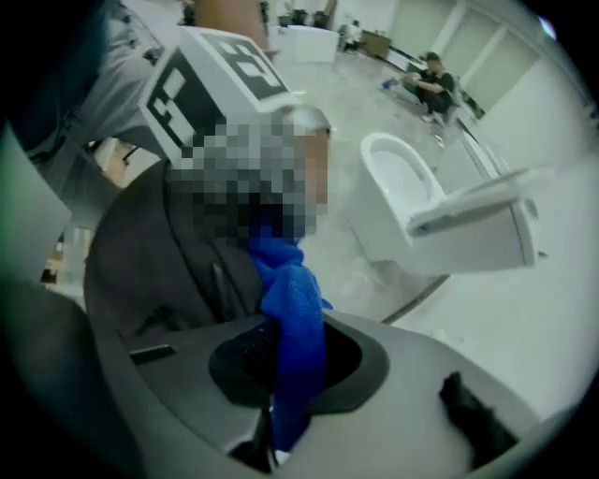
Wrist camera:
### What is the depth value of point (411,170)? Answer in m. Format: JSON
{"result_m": 0.570}

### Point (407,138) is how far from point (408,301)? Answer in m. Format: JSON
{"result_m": 1.696}

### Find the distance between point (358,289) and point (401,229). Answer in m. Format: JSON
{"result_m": 0.489}

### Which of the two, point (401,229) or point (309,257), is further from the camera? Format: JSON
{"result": "point (309,257)"}

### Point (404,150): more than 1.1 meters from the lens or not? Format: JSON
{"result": false}

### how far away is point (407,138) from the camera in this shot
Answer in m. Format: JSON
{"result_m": 1.184}

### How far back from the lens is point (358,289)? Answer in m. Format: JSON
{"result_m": 0.790}

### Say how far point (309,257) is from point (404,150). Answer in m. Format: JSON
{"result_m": 0.778}

